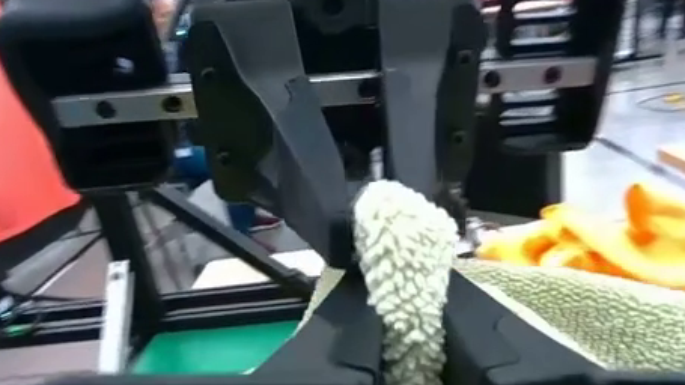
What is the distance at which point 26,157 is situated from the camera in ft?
9.366

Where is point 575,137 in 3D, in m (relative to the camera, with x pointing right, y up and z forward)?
(0.087, 0.021, 0.182)

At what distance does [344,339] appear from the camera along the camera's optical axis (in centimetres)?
6.6

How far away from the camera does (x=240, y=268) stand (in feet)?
2.480

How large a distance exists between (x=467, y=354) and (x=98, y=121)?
0.441ft

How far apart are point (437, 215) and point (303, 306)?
1.695ft

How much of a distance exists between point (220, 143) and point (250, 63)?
2.8 cm

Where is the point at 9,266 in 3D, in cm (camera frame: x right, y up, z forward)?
(-184.9, -41.4, 268.2)

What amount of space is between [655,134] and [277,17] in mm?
3876

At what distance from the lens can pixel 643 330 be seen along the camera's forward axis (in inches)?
4.44

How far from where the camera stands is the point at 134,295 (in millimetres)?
589

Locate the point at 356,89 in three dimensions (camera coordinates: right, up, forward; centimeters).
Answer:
(0.4, 3.2, 15.0)

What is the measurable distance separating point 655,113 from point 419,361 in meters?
4.463

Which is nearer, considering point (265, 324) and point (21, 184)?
point (265, 324)

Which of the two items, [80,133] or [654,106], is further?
[654,106]

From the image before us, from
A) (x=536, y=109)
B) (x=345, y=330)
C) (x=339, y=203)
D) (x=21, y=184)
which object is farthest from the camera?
(x=21, y=184)

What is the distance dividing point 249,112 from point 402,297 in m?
0.085

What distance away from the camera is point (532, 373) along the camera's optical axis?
57mm

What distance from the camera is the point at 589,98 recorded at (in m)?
0.173

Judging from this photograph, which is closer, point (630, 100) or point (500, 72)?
point (500, 72)

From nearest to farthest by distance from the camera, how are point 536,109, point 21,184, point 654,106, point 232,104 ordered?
point 232,104 → point 536,109 → point 21,184 → point 654,106

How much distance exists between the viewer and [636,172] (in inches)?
110.42

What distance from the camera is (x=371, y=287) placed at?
81 millimetres
